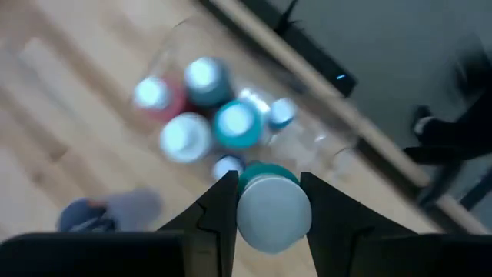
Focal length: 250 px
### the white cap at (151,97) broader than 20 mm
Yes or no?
Yes

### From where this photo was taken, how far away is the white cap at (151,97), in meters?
About 0.235 m from the camera.

